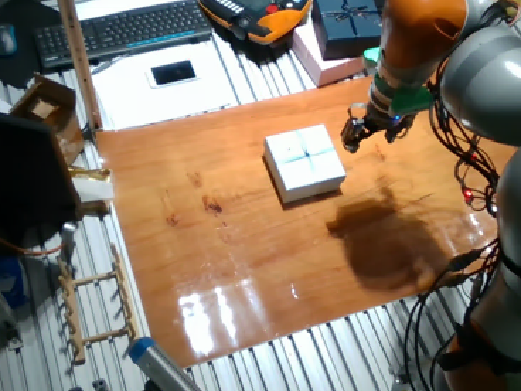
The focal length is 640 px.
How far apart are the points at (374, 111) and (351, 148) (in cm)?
12.5
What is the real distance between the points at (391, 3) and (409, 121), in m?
0.338
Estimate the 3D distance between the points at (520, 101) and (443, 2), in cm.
22.4
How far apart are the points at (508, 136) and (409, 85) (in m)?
0.284
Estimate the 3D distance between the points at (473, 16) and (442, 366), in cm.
54.3
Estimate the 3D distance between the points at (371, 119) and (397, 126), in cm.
7.2
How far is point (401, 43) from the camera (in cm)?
100.0
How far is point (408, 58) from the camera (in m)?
1.025
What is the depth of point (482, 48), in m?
0.854
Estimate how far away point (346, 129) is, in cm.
126.7
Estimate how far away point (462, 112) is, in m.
0.871
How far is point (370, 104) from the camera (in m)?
1.214
